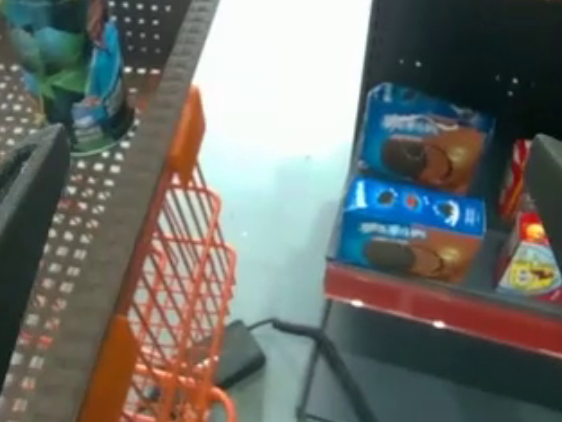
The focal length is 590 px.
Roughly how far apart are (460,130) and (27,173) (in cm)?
59.7

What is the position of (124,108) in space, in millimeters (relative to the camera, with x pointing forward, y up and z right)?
(377, 66, -100)

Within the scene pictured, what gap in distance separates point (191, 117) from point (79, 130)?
0.263 ft

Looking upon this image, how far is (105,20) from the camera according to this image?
1.092 ft

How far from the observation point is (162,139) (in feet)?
0.974

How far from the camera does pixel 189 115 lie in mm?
323

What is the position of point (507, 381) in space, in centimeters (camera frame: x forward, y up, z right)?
(102.8, -28.7, 38.3)

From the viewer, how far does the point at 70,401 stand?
21.9 cm

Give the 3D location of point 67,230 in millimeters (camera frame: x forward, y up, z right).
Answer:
(352, -12, -128)

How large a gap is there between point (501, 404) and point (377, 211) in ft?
1.954

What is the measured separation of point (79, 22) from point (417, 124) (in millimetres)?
438

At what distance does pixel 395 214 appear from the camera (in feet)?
1.912

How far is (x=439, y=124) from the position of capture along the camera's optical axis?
25.66 inches

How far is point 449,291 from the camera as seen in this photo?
2.060 ft

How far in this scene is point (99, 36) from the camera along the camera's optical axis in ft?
1.075

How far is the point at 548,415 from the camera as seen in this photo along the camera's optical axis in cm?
99.9
